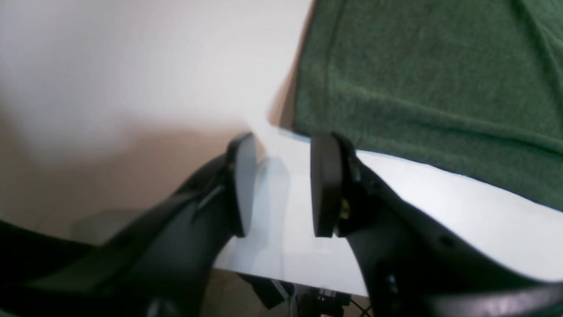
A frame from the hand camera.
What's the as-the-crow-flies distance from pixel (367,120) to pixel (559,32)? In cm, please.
15.4cm
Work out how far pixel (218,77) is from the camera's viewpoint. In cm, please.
14.9cm
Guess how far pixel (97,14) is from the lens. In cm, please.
14.6cm
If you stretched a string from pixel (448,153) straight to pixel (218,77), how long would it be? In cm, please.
15.1cm
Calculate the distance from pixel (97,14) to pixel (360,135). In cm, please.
17.3cm
